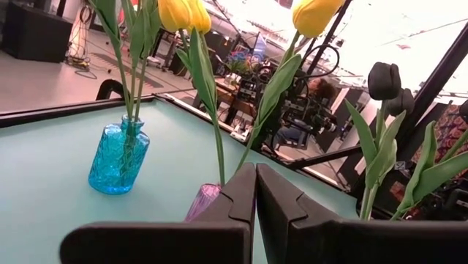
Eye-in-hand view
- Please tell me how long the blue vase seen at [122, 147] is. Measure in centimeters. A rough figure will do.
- 11 centimeters
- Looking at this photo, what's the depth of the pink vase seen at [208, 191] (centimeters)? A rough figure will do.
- 33 centimeters
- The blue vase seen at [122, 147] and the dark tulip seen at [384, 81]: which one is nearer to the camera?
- the dark tulip
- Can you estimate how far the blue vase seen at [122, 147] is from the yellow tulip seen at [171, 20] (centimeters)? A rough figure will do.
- 18 centimeters
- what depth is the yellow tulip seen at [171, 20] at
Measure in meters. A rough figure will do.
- 0.25 meters
